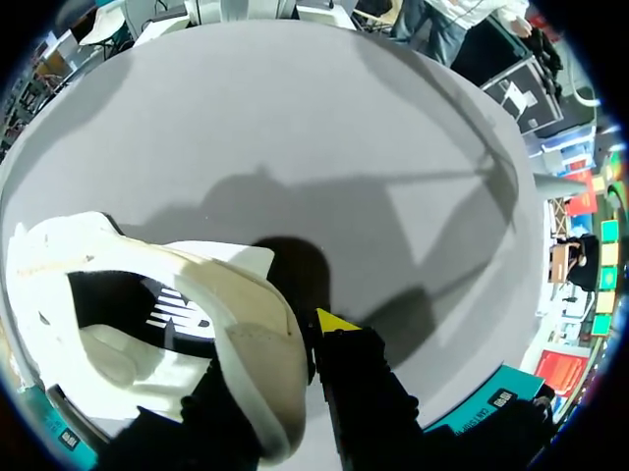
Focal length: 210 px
### What's farther from the viewpoint: the point at (244, 198) or the point at (386, 88)?
the point at (386, 88)

### I'm wondering how far the point at (244, 198) is from the point at (167, 128).
4in

### How far off is the point at (308, 103) from whoever took this picture?
6in

